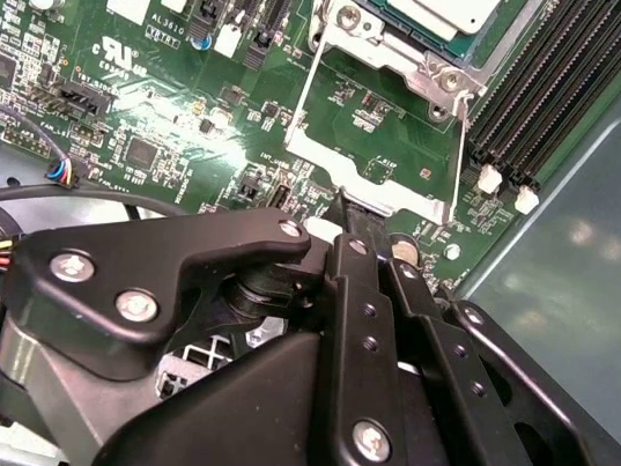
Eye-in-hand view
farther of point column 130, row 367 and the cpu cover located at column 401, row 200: the cpu cover located at column 401, row 200
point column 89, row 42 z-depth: 170 mm
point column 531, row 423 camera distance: 102 mm
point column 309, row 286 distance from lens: 116 mm
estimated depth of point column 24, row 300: 68 mm
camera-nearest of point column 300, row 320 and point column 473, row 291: point column 300, row 320
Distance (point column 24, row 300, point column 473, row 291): 198 mm
